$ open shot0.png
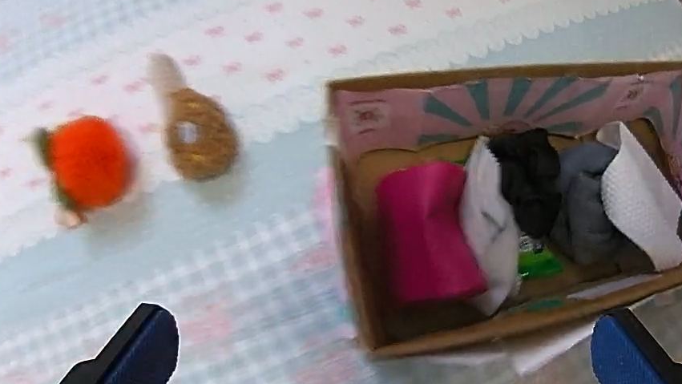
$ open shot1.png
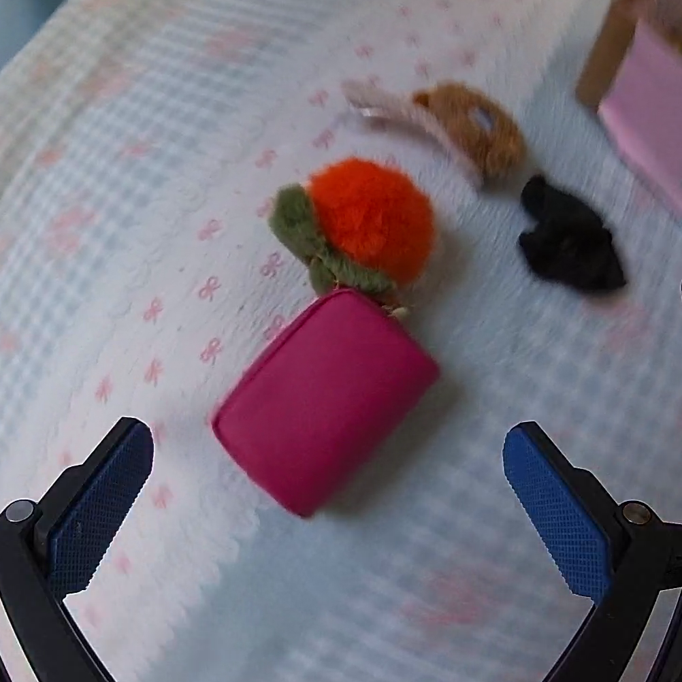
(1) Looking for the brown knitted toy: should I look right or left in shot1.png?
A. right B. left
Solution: A. right
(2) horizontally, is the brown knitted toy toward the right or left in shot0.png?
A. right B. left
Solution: B. left
